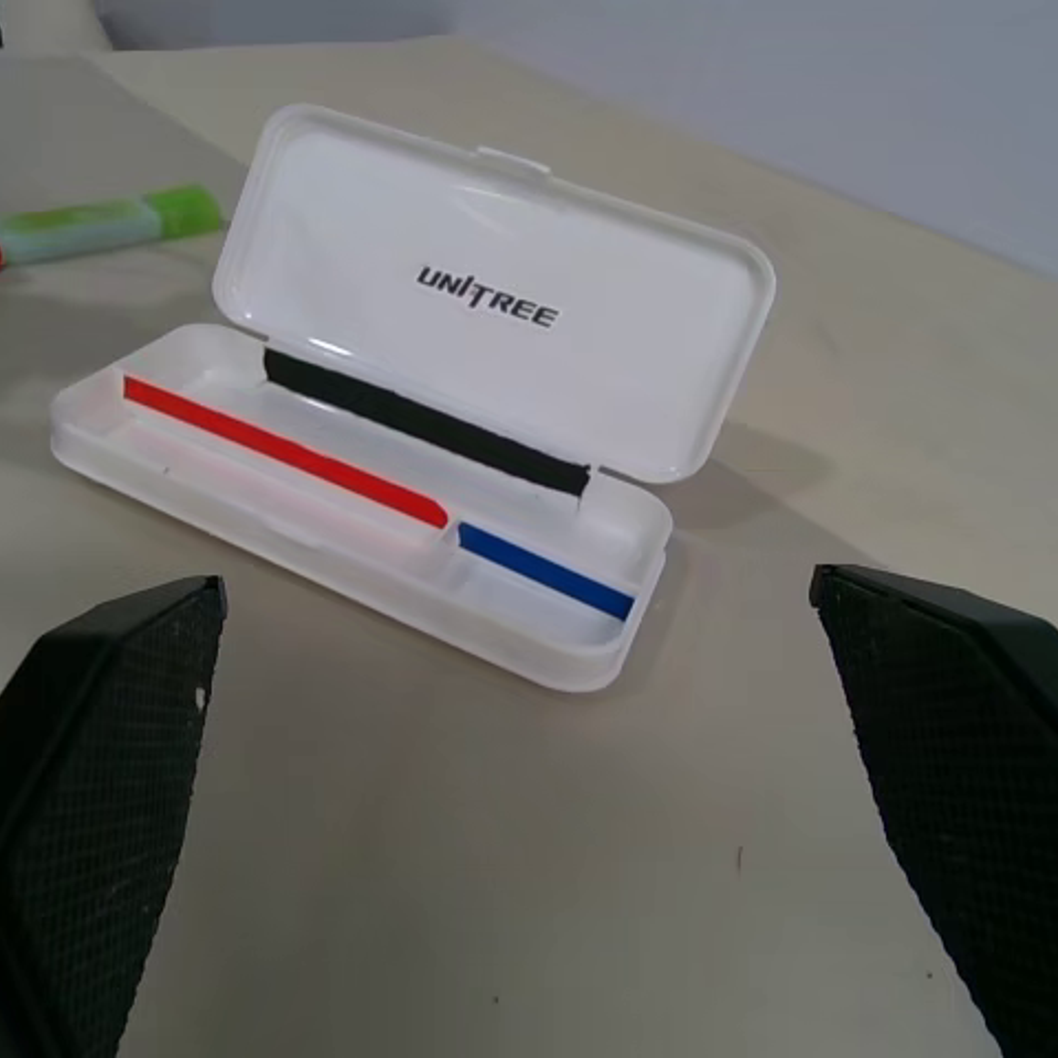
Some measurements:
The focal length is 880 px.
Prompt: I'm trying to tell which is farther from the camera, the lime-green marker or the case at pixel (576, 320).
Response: The lime-green marker is further.

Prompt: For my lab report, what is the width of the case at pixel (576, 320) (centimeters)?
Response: I'd estimate 16.9 centimetres.

